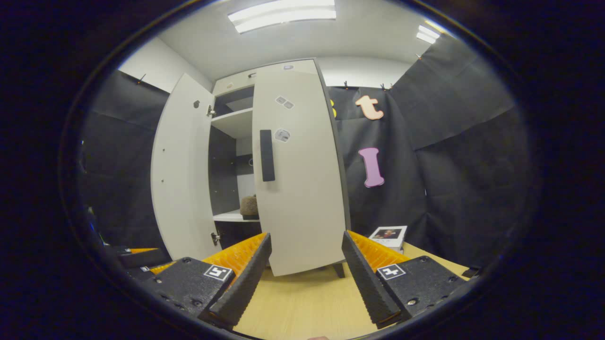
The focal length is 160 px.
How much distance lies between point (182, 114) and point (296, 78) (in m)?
0.452

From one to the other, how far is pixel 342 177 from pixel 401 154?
2.576 ft

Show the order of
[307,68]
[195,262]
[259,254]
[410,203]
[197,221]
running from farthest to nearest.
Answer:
[410,203], [307,68], [197,221], [259,254], [195,262]

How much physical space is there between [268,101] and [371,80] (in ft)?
4.100

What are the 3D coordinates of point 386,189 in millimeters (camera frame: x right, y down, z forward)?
(573, 124, 934)

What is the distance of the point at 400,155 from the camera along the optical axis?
3.056ft

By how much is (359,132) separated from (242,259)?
1.070 metres

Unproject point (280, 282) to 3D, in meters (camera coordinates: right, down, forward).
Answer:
(-0.097, 0.520, 0.478)

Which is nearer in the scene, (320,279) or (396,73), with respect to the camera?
(320,279)

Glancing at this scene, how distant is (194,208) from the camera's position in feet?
1.287

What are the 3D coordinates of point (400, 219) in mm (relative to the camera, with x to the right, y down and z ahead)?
(713, 388, 903)

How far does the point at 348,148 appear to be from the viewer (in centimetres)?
96.8

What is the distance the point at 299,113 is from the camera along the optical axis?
46.4 centimetres

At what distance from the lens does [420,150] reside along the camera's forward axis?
85.5cm

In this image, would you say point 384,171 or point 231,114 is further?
point 384,171

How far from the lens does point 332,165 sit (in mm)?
447

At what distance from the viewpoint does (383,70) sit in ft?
3.717

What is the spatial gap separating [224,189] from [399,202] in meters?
1.096

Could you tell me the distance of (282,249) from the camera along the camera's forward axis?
1.339ft

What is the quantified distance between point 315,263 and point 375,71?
1.886 metres

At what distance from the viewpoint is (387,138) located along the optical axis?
3.192 ft

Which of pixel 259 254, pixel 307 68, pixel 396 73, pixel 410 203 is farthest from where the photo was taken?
pixel 396 73

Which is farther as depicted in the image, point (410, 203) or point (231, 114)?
point (410, 203)
